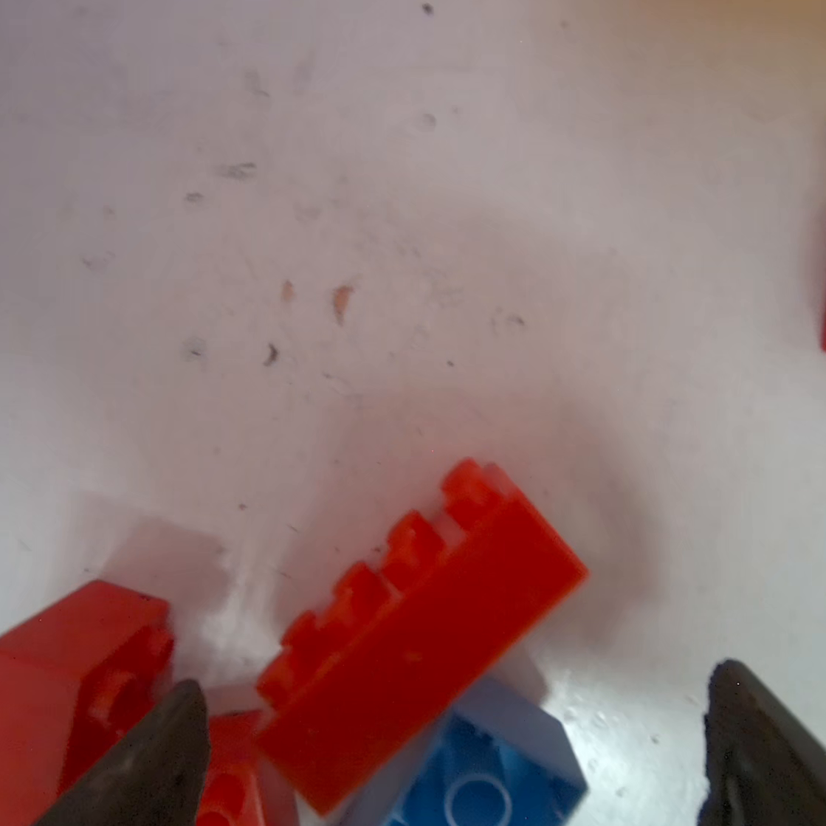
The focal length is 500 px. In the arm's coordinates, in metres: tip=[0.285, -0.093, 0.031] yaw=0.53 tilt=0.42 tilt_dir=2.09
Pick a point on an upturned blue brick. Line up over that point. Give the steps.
Upturned blue brick: at (469, 809)
Going straight down, the gripper lands at: (409, 718)
Error right in the picture: about 0.012 m
Error up in the picture: about -0.022 m
Picture right, in the arm's axes = (cos(yaw), sin(yaw)) = (cos(0.53), sin(0.53)) = (0.863, 0.506)
Picture up, in the arm's axes = (-sin(yaw), cos(yaw)) = (-0.506, 0.863)
Move = error right * picture right + error up * picture up = 0.012 * (0.863, 0.506) + (-0.022) * (-0.506, 0.863) = (0.021, -0.013) m
Goal = tip + move = (0.285, -0.093) + (0.021, -0.013) = (0.306, -0.106) m
Length of the move = sqrt(0.021^2 + (-0.013)^2) = 0.025 m
Lined up before moving (within 0.02 m)? 0.025 >= 0.02, so no
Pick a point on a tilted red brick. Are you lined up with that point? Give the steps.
Tilted red brick: at (422, 632)
Going straight down, the gripper lands at: (409, 718)
Error right in the picture: about 0.002 m
Error up in the picture: about 0.017 m
Picture right, in the arm's axes = (cos(yaw), sin(yaw)) = (cos(0.53), sin(0.53)) = (0.863, 0.506)
Picture up, in the arm's axes = (-sin(yaw), cos(yaw)) = (-0.506, 0.863)
Move = error right * picture right + error up * picture up = 0.002 * (0.863, 0.506) + 0.017 * (-0.506, 0.863) = (-0.007, 0.016) m
Goal = tip + move = (0.285, -0.093) + (-0.007, 0.016) = (0.278, -0.077) m
Length of the move = sqrt((-0.007)^2 + 0.016^2) = 0.017 m
Lined up (within 0.02 m)? 0.017 < 0.02, so yes
